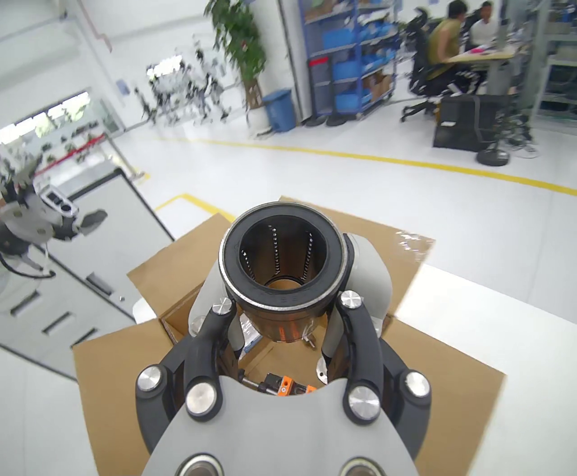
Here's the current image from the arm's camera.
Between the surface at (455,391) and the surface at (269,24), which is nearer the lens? The surface at (455,391).
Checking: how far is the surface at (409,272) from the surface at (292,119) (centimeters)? Approximately 375.6 centimeters.
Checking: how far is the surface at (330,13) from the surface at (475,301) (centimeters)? Approximately 356.0 centimeters.
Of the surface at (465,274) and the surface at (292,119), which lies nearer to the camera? The surface at (465,274).
